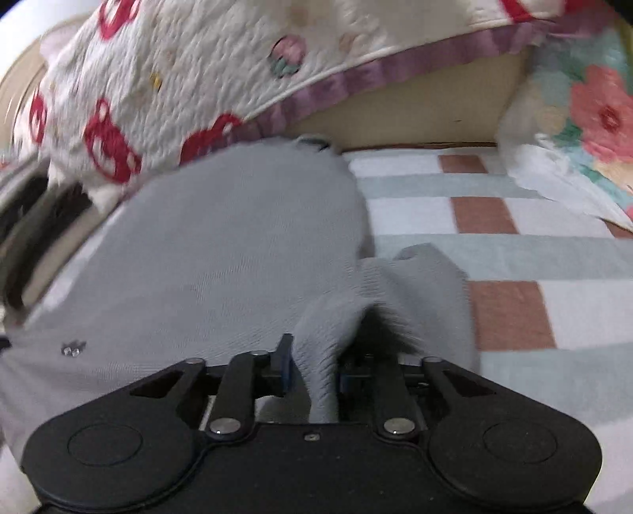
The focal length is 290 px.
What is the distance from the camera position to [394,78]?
0.343 metres

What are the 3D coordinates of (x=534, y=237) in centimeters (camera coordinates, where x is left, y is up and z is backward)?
(-21.8, 3.6, -22.7)

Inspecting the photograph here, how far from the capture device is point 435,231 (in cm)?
26.9

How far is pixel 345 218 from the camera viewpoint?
0.911 ft

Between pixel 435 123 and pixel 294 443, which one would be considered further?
pixel 435 123

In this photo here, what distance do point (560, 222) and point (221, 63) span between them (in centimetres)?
55.1

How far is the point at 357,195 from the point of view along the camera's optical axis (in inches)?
12.81

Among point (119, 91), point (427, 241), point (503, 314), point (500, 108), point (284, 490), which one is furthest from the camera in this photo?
point (119, 91)

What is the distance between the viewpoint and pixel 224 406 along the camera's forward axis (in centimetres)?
6.3

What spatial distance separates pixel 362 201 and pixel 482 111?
27.4cm

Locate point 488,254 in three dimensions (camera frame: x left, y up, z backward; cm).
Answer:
(-15.9, 1.8, -23.0)

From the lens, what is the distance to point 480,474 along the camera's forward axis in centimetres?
3.8

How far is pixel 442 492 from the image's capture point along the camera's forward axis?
3.7 cm

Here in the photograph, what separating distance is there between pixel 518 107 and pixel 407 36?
20.1cm

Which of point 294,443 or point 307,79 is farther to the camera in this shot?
point 307,79

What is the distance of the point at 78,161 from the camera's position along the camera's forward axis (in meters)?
0.632

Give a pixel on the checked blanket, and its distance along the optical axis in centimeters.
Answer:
(514, 222), 24.9 centimeters

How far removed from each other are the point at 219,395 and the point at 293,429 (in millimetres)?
22
